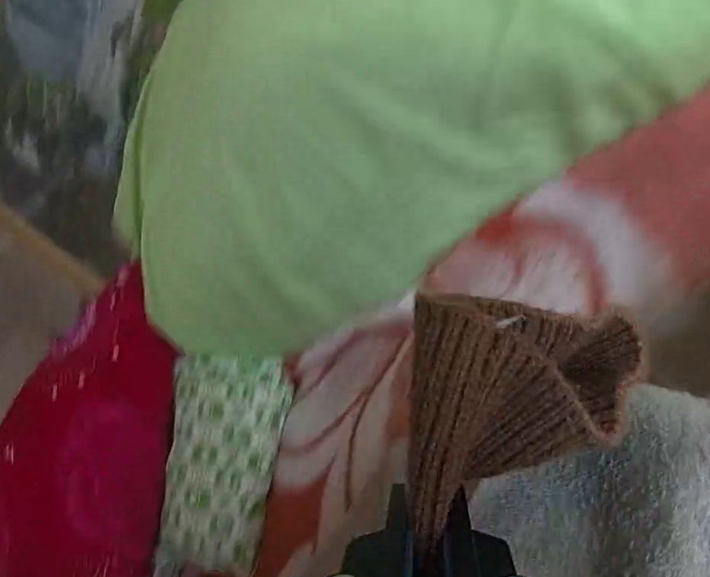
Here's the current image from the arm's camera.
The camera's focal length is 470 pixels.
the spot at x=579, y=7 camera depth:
21.7 centimeters.
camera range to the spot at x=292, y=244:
46.3 centimeters.
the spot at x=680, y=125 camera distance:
23.5 centimeters.
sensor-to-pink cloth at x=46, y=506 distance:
55.8 centimeters.
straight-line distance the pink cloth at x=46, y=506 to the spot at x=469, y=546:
74.8 centimeters.
